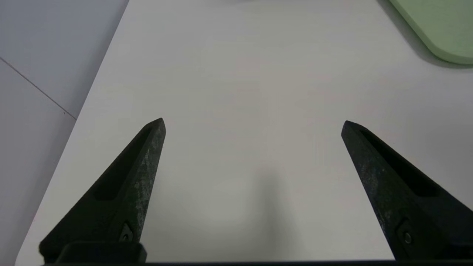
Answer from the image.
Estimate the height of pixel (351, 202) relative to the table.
0 mm

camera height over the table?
198 mm

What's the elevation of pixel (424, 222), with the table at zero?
116 mm

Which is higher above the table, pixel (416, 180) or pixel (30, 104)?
pixel (416, 180)

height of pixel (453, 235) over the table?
121 mm

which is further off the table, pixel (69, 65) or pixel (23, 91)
pixel (23, 91)

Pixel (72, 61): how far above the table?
31 mm

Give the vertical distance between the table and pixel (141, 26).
0 mm

